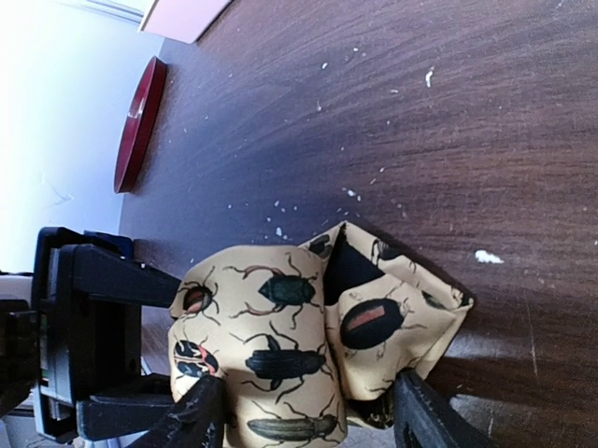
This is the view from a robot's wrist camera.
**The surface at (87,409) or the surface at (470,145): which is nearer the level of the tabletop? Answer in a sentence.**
The one that's lower is the surface at (470,145).

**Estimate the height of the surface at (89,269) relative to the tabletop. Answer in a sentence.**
Measured up from the tabletop, the surface at (89,269) is at 3.5 inches.

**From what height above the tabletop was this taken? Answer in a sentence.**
The camera is 3.7 inches above the tabletop.

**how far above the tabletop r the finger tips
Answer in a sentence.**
The tool tip's height over the tabletop is 1.1 inches.

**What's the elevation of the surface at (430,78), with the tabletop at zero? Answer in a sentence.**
Relative to the tabletop, the height of the surface at (430,78) is 0.0 inches.

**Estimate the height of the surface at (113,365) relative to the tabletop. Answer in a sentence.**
Relative to the tabletop, the height of the surface at (113,365) is 2.9 inches.

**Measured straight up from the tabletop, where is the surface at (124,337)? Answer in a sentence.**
Relative to the tabletop, the height of the surface at (124,337) is 2.6 inches.

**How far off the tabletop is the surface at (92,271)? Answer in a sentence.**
Relative to the tabletop, the height of the surface at (92,271) is 3.5 inches.

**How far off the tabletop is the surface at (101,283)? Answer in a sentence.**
Relative to the tabletop, the height of the surface at (101,283) is 3.3 inches.

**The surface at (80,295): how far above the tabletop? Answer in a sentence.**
Relative to the tabletop, the height of the surface at (80,295) is 3.6 inches.

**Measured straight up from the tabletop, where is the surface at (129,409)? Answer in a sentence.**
Measured up from the tabletop, the surface at (129,409) is at 2.9 inches.

